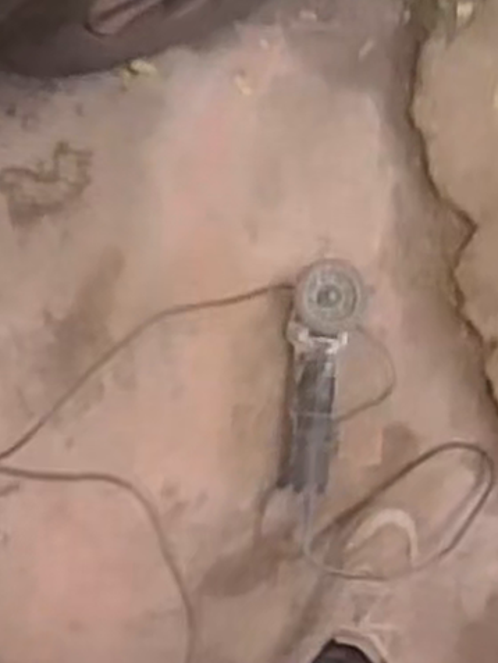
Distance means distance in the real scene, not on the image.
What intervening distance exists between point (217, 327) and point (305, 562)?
33.2 cm

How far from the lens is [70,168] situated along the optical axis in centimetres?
134.3

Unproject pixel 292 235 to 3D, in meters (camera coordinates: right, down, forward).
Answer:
(0.060, -0.133, 1.418)

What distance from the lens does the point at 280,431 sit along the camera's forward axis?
55.46 inches

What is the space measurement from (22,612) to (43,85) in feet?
2.250

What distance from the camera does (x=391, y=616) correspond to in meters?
1.311

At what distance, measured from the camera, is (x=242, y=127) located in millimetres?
1395

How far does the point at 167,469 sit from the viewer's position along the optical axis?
141.6cm

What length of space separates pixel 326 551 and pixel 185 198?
50.3 centimetres

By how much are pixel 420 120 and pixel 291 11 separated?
0.778 feet

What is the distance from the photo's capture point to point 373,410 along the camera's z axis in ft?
4.635

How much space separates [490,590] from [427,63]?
72.8 centimetres

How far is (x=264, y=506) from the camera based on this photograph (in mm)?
1425

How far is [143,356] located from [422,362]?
38.7 cm

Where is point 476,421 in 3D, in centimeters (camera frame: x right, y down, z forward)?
(31.1, 12.0, 145.4)

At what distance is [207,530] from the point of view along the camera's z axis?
1423 mm

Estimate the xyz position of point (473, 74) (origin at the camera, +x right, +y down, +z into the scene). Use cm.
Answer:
(31.4, -35.9, 141.9)

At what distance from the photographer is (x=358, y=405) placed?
1.399 meters
